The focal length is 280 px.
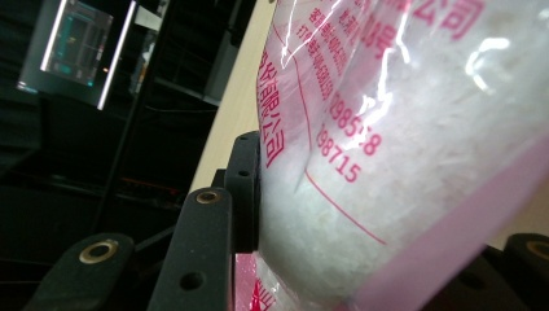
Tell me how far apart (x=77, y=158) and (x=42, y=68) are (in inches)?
20.08

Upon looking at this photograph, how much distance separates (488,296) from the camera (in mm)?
50

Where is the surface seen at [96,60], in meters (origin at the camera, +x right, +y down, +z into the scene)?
(-0.912, -0.489, 1.428)

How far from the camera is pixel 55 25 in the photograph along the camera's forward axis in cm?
134.0

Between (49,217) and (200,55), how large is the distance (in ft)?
3.62

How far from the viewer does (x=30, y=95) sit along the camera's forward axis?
1415 millimetres

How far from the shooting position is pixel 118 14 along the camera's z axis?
140.8cm

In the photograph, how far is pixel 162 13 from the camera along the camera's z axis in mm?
1199

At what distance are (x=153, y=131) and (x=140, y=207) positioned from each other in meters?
0.48

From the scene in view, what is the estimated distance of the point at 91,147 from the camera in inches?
63.33

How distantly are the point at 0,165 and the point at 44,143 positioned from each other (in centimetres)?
41.7

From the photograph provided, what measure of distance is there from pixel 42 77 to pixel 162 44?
762 mm

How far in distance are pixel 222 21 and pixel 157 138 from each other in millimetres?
772

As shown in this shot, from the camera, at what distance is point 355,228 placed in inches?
2.28

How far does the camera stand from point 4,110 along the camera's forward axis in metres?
1.65

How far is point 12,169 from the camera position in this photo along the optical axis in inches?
58.82

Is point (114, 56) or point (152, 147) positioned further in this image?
point (152, 147)

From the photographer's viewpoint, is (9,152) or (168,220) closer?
(168,220)

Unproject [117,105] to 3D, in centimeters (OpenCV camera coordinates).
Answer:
(-85.1, -27.2, 151.3)

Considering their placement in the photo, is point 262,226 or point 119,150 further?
point 119,150

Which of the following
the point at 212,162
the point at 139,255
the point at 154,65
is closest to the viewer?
the point at 139,255

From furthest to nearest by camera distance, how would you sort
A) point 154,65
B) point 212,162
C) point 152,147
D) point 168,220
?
point 152,147 > point 168,220 > point 154,65 > point 212,162

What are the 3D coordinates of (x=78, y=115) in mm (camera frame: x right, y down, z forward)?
(-1072, -218, 1524)
